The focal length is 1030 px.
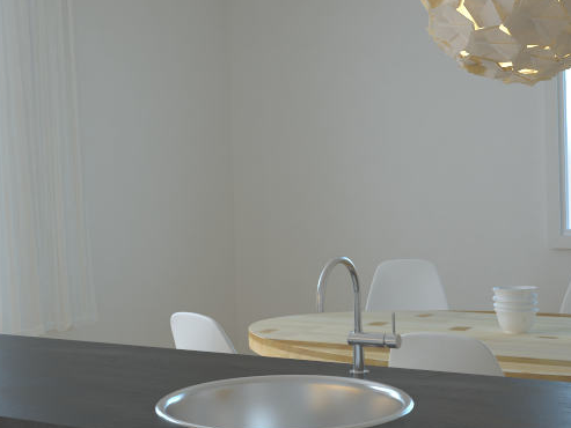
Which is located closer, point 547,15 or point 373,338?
point 373,338

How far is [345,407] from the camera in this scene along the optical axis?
1.77 m

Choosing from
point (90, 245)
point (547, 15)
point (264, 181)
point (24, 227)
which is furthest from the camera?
point (264, 181)

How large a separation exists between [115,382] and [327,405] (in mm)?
375

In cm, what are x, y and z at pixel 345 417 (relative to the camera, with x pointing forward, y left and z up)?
(176, -10, -35)

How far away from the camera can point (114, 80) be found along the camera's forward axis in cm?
516

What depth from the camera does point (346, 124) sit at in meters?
5.70

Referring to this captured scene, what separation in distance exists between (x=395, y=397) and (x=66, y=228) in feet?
10.9

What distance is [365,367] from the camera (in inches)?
74.7

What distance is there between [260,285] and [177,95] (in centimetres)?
123

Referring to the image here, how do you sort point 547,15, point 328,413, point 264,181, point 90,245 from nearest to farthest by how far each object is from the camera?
point 328,413
point 547,15
point 90,245
point 264,181

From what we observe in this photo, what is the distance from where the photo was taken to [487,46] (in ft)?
10.7

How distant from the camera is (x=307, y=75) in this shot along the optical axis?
5813 mm

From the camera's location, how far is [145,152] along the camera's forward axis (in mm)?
5378

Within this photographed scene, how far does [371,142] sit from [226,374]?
3.87 metres

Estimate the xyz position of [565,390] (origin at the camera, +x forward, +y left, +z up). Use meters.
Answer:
(1.67, -0.45, -0.28)

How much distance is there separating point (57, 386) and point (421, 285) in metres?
3.05

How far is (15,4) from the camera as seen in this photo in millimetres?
4456

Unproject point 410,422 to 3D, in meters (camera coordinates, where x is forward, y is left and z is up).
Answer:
(1.48, -0.18, -0.30)

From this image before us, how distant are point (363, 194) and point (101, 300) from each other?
1563 millimetres

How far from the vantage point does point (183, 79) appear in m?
5.67

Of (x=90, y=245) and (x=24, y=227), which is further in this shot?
(x=90, y=245)

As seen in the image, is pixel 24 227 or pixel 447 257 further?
pixel 447 257
